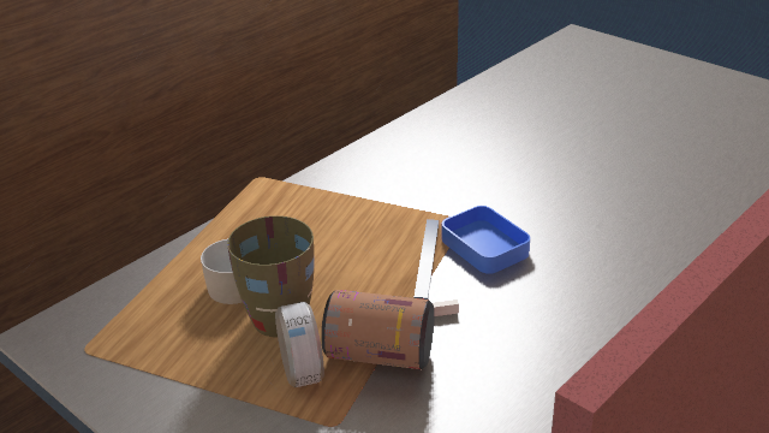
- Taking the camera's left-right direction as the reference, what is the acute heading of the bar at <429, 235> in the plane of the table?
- 83°
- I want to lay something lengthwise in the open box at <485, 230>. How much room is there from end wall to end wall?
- 10 cm
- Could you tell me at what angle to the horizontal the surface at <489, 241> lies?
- 0°
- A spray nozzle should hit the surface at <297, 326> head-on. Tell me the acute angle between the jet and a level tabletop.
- 67°
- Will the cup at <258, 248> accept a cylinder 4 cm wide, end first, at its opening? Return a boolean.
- true
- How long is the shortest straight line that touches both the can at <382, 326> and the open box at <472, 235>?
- 14 cm
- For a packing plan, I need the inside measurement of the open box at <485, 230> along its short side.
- 7 cm
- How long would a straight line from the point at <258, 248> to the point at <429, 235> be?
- 24 cm
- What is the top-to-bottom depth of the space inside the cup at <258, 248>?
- 11 cm
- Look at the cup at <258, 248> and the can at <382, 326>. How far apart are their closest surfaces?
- 3 cm
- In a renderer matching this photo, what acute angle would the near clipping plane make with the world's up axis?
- 34°
